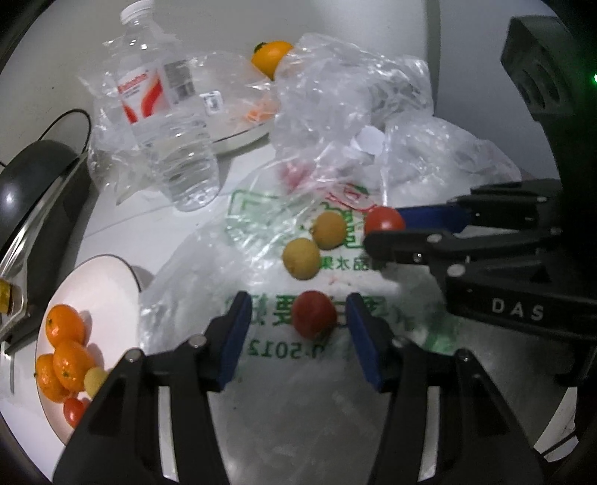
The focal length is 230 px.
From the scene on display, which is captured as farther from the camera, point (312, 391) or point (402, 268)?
point (402, 268)

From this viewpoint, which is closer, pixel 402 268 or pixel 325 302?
pixel 325 302

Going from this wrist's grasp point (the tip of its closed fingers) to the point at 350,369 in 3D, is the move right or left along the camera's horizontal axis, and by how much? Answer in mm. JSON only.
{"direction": "right", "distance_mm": 30}

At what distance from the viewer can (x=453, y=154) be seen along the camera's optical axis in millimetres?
150

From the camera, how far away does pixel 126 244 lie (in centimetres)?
20.1

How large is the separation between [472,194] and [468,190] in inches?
1.53

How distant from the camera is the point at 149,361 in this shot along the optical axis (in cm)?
6.5

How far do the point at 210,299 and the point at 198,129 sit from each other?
0.492 feet

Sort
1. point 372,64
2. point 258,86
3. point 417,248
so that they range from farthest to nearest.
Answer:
point 258,86 > point 372,64 > point 417,248

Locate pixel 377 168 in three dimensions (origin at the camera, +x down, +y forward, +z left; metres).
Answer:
(-0.054, 0.156, -0.060)

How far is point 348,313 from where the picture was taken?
0.369 feet

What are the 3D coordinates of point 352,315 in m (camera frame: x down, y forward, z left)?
(0.036, 0.106, -0.027)

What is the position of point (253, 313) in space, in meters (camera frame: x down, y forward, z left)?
(0.047, 0.141, 0.028)

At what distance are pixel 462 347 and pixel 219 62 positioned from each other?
372 millimetres

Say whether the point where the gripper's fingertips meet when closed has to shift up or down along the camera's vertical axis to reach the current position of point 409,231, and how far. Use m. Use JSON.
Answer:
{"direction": "up", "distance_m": 0.040}

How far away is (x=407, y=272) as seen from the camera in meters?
0.145

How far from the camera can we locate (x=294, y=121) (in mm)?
170

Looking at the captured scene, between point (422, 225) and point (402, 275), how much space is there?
0.037m

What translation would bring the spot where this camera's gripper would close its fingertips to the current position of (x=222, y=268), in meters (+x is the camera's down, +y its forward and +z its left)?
(-0.015, 0.026, 0.053)

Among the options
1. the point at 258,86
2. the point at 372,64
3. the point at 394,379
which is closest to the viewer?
the point at 394,379

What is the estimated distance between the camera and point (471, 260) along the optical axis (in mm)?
71

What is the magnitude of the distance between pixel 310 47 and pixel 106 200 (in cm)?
37.5

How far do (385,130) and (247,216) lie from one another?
13.0 centimetres

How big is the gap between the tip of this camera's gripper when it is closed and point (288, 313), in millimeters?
14

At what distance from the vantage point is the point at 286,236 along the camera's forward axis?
0.566 feet

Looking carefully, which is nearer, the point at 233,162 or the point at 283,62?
the point at 283,62

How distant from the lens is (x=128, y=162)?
22.4 centimetres
